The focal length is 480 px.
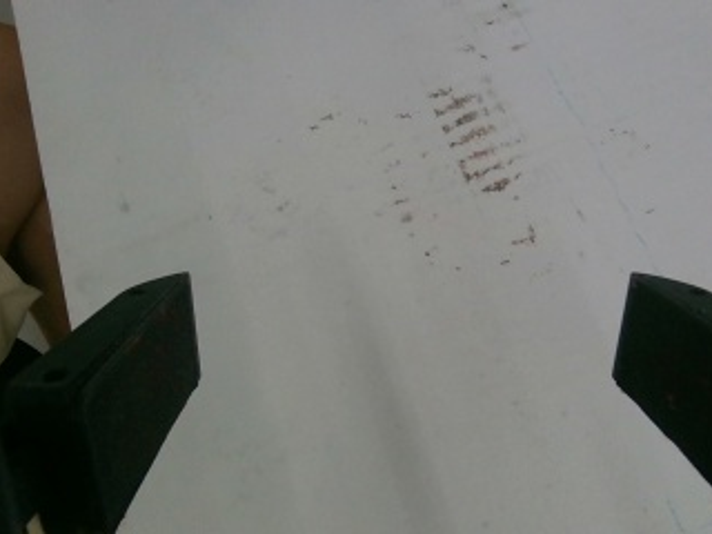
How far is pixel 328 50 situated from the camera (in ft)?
0.976

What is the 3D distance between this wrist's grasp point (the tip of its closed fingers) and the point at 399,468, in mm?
151

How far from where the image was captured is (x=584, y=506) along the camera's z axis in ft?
0.750

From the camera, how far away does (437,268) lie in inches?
10.24

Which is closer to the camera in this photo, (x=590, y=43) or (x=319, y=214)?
(x=319, y=214)

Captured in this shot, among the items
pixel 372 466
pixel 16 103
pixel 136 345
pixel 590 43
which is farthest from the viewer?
pixel 16 103

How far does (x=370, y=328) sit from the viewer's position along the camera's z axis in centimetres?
25.2

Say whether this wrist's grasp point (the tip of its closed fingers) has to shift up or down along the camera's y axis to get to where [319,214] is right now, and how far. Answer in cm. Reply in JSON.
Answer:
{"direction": "up", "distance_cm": 3.7}

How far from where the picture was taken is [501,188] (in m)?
0.273

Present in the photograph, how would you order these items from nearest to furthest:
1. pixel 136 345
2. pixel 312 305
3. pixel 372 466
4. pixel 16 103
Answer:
pixel 136 345 → pixel 372 466 → pixel 312 305 → pixel 16 103

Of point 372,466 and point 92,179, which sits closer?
point 372,466

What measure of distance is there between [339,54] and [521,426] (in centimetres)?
23.7

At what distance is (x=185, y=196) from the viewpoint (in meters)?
0.272

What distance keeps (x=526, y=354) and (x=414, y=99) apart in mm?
160

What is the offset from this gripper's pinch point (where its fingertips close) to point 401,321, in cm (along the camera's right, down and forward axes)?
(1.4, 2.0, 14.0)

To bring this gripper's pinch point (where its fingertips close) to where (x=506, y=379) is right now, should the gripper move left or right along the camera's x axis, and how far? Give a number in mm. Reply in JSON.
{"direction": "right", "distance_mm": 67}

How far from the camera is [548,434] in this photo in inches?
9.35

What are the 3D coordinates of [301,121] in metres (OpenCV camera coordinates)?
(-0.032, -0.086, 0.284)

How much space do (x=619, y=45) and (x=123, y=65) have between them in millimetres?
308

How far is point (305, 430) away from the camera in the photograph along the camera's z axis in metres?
0.239

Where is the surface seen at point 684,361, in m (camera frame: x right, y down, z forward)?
(0.056, 0.016, 0.082)

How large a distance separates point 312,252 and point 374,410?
0.089 meters

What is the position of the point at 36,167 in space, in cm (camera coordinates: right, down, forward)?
(-27.9, -8.6, 42.0)

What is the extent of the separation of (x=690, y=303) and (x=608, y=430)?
0.185 meters

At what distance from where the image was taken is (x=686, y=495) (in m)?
0.230

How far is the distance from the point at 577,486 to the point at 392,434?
0.092 metres

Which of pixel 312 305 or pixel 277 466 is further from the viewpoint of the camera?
pixel 312 305
